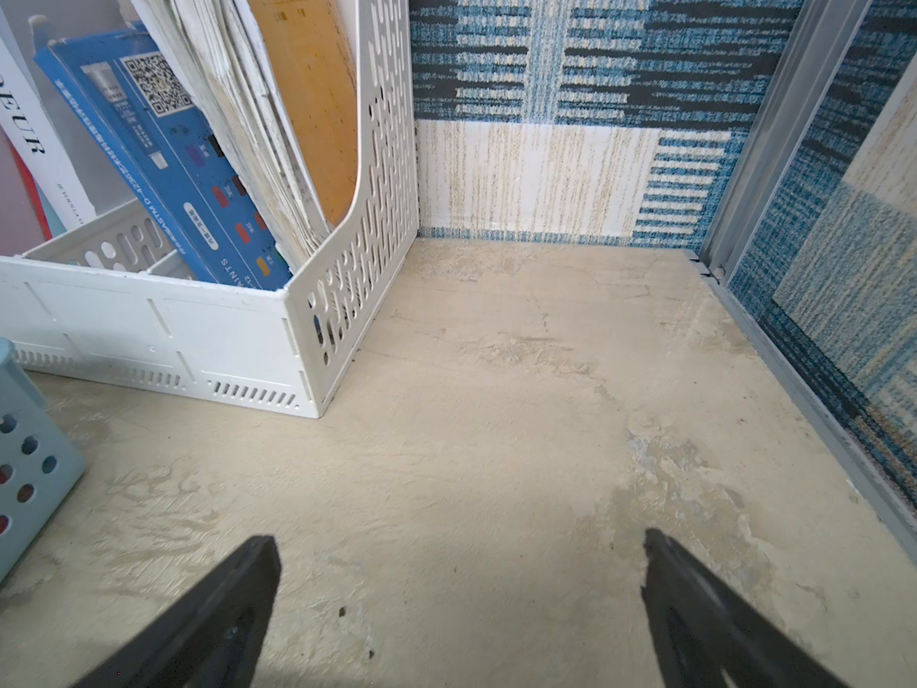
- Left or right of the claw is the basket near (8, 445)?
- The answer is left.
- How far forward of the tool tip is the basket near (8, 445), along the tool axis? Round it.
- 8 centimetres or so.
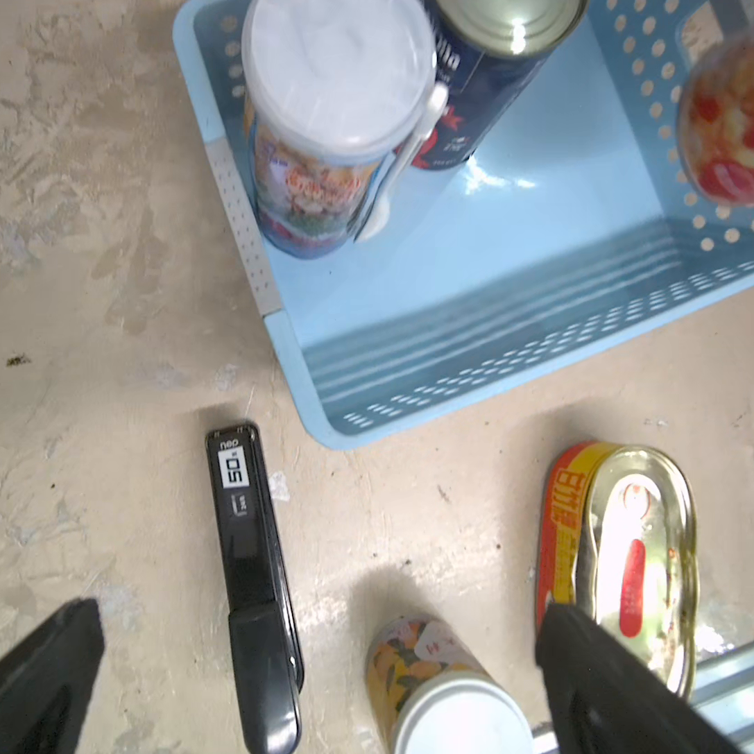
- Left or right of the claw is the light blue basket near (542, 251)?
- The answer is right.
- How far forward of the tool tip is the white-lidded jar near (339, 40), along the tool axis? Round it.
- 12 centimetres or so.
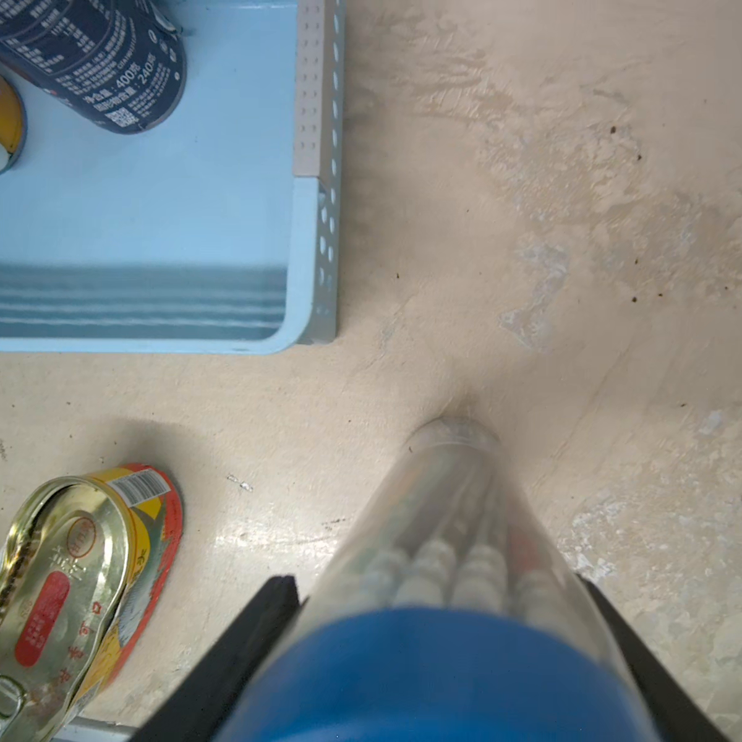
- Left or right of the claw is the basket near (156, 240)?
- The answer is left.
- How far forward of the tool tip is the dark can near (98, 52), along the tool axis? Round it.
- 19 centimetres or so.
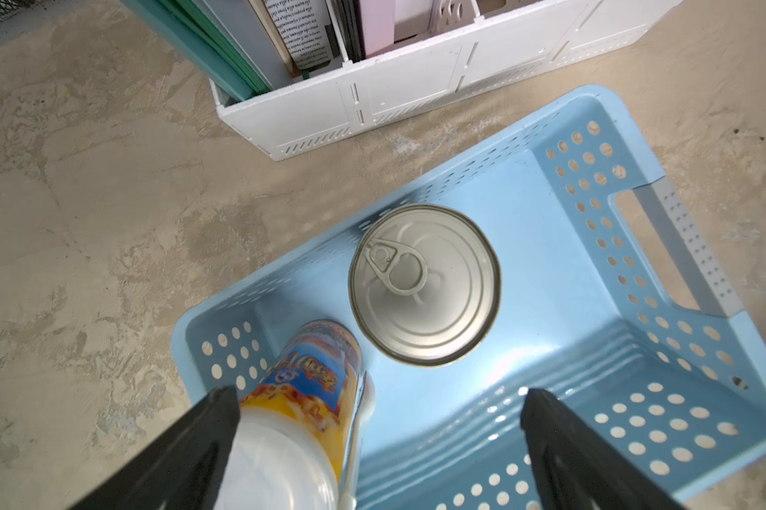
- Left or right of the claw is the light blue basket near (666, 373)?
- The answer is right.
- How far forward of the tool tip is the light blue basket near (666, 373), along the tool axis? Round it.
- 9 centimetres or so.
